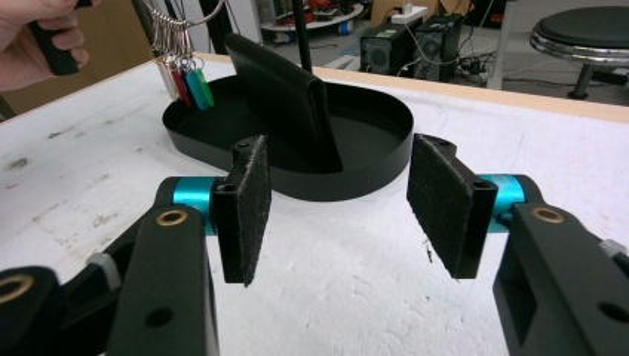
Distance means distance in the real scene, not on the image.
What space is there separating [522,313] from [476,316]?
0.128 m

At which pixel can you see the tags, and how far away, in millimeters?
[189, 83], 344 millimeters

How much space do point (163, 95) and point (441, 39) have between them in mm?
1440

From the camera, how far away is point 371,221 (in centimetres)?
24.5

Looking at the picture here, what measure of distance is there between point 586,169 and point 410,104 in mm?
179

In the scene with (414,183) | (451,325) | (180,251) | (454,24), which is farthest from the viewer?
(454,24)

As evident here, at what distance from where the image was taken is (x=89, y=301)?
0.202 ft

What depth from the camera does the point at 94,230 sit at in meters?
0.279

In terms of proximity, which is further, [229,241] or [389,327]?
[389,327]

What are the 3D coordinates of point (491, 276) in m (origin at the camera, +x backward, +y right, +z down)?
(-0.197, 0.109, 0.061)

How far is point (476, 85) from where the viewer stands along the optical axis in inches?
68.87

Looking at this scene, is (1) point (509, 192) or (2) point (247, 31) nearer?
(1) point (509, 192)

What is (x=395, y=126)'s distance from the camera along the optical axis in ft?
1.103

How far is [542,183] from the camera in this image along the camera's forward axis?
9.91 inches

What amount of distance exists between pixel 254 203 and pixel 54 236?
0.937ft

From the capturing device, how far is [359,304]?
7.65 inches

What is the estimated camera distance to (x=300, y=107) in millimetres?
258

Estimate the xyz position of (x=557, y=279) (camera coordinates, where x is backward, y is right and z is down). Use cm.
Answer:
(-5.5, 4.2, 1.7)
